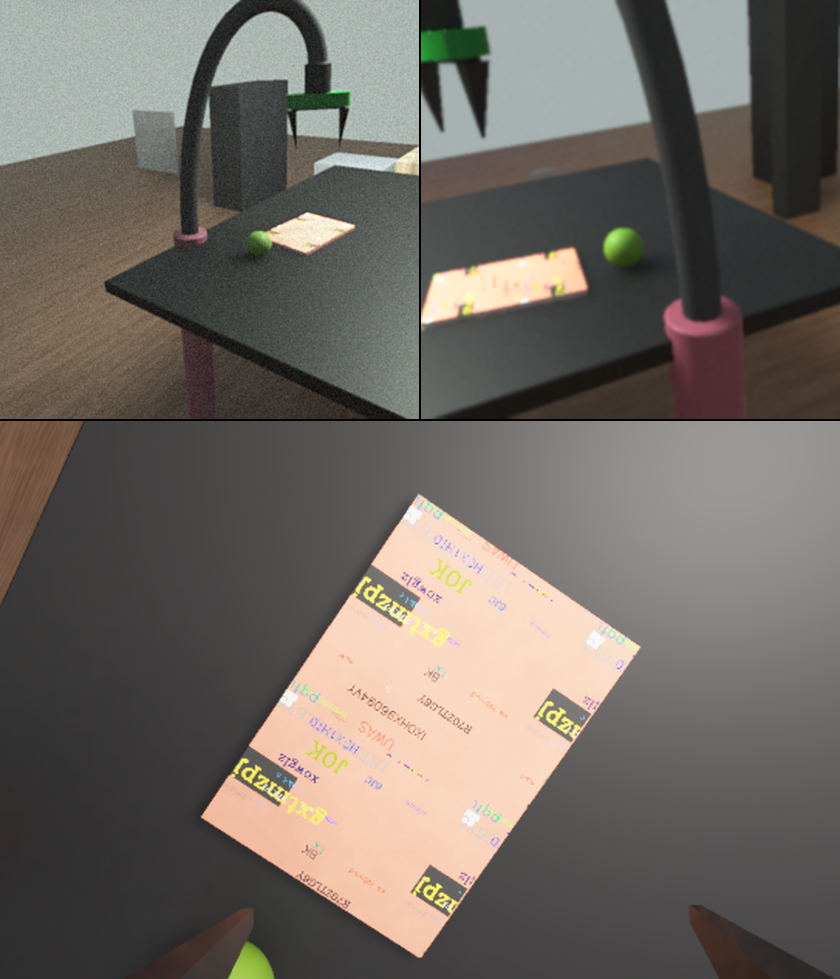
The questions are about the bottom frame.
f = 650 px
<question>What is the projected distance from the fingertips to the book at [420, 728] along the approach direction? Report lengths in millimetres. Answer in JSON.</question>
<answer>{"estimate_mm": 221}</answer>
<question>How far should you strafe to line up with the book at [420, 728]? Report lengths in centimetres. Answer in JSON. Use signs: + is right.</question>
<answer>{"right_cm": -2.7}</answer>
